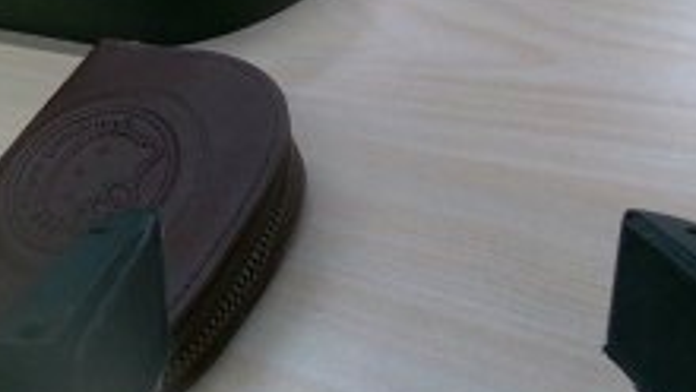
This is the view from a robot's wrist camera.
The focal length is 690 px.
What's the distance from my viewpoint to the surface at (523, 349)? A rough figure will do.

17 centimeters

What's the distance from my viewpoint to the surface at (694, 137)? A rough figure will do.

20 centimeters

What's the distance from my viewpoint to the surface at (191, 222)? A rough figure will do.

17 centimeters

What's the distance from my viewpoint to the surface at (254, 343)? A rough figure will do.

18 centimeters

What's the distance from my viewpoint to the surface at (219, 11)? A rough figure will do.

26 centimeters

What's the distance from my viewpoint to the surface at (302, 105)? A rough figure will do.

23 centimeters

